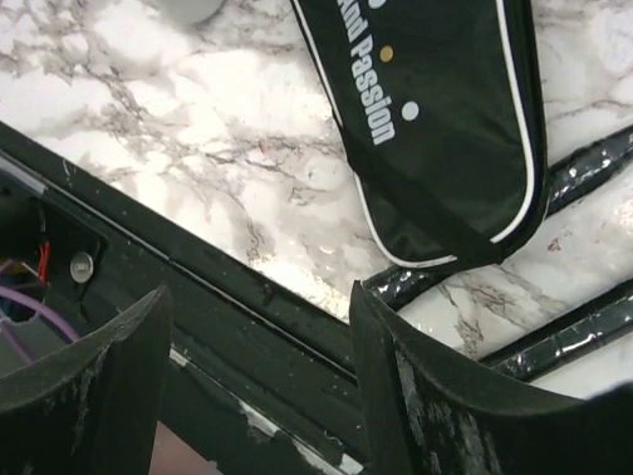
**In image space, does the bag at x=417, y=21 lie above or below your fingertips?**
In the image, the bag at x=417, y=21 is above the fingertips.

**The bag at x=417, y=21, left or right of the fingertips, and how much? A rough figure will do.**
With respect to the gripper tips, the lateral displacement of the bag at x=417, y=21 is 0.09m right.

